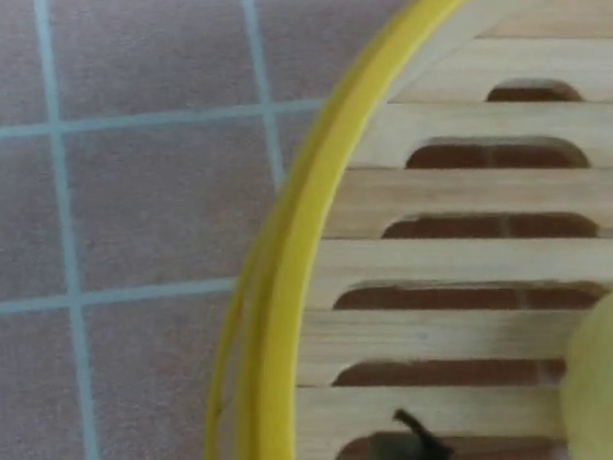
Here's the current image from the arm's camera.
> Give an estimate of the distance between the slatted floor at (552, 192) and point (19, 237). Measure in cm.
11.0 centimetres
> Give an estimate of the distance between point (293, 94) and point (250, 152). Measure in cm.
1.8 centimetres
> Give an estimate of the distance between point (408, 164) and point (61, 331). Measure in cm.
8.1 centimetres
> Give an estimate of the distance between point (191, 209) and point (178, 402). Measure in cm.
4.3 centimetres
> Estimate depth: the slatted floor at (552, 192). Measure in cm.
20.4 centimetres
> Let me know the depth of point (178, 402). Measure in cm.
20.3 centimetres
